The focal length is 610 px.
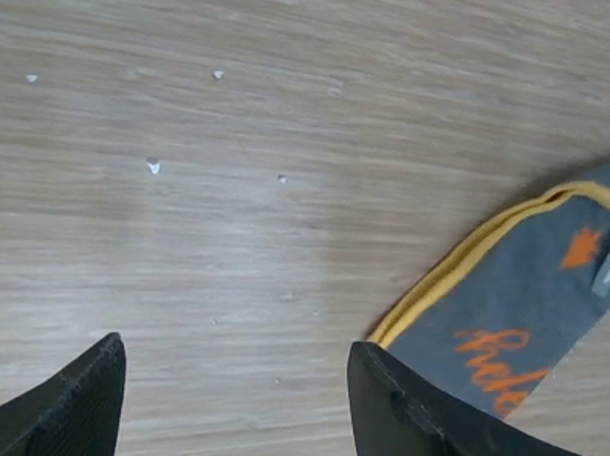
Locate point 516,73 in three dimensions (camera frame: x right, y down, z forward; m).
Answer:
(0.121, -0.089, 0.369)

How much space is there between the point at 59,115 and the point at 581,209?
1.065 ft

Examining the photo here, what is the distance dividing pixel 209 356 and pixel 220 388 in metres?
0.020

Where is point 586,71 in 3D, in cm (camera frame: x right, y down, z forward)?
(17.2, -9.5, 39.6)

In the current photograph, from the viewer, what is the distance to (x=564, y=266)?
0.416 m

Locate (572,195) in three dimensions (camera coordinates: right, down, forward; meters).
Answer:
(0.167, -0.020, 0.399)

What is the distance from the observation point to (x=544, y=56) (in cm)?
37.7

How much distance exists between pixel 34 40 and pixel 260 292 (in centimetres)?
15.7

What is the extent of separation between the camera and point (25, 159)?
0.250 meters

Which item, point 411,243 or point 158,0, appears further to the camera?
point 411,243

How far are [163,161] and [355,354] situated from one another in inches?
6.65

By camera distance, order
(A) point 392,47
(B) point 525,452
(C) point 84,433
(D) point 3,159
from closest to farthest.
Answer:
(B) point 525,452
(C) point 84,433
(D) point 3,159
(A) point 392,47

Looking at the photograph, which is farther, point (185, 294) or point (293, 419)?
point (293, 419)

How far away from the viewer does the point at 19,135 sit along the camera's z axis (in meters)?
0.248

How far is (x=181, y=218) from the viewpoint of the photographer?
11.32 inches

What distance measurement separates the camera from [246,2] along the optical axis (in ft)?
0.937

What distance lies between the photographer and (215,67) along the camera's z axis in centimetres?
28.3

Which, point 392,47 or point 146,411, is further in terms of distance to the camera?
point 392,47

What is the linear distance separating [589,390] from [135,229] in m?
0.362

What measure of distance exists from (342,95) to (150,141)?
102mm

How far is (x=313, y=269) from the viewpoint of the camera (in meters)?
0.327

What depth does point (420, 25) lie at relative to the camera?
1.090 ft

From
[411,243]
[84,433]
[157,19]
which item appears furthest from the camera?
[411,243]
